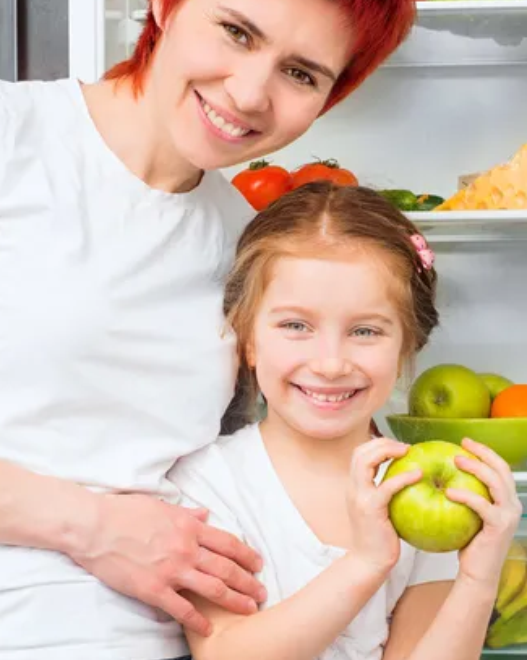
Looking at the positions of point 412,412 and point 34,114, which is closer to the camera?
point 34,114

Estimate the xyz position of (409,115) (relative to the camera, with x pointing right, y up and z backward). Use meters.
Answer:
(0.26, 0.38, -2.08)

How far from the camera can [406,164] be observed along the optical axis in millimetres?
2086

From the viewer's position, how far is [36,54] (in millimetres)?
1975

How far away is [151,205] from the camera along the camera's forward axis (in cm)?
121

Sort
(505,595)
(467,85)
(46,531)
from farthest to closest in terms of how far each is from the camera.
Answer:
(467,85) → (505,595) → (46,531)

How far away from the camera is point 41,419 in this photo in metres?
1.11

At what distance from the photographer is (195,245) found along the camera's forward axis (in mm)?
1262

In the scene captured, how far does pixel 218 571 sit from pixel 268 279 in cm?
31

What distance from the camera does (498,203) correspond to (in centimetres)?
175

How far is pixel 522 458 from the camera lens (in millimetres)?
1717

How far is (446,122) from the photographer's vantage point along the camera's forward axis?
2078 millimetres

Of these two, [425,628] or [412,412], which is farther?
[412,412]

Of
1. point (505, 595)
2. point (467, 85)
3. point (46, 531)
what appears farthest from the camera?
point (467, 85)

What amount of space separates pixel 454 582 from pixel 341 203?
44cm

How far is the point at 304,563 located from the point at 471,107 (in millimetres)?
1120

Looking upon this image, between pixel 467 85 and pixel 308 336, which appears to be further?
pixel 467 85

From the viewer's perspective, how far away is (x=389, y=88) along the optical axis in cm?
208

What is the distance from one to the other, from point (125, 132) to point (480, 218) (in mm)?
663

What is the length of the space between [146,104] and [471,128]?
1.01 metres

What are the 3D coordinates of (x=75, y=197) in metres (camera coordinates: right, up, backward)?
(-0.18, 0.13, -1.15)

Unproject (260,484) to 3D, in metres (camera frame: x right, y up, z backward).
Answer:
(0.00, -0.16, -1.26)

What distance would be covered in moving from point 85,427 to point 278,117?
0.35m
